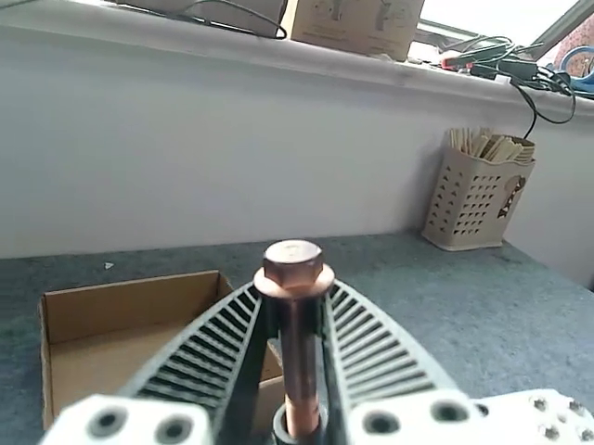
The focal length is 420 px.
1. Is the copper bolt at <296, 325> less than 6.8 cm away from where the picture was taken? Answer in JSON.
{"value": false}
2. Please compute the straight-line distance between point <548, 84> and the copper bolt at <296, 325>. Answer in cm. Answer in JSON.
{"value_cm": 77.4}
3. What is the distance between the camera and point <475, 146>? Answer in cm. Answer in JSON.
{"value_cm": 66.4}
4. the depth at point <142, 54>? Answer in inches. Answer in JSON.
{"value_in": 16.8}
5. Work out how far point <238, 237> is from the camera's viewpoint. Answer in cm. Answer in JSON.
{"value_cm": 58.1}
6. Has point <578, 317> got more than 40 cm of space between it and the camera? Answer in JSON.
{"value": true}
